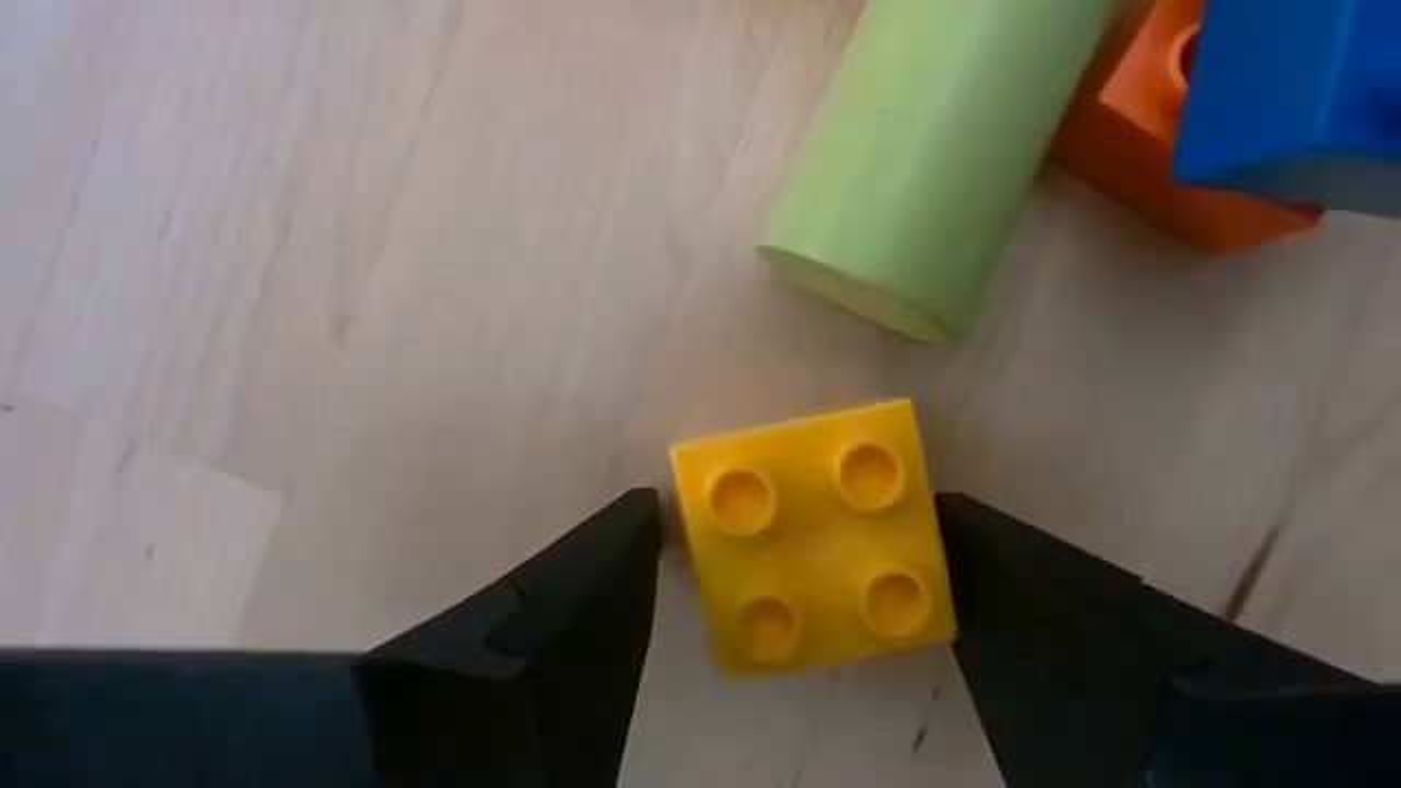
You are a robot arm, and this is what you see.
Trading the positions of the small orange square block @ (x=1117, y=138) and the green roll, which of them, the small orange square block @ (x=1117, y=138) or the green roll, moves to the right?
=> the green roll
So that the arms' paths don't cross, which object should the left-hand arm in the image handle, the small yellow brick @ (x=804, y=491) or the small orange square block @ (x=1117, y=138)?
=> the small yellow brick
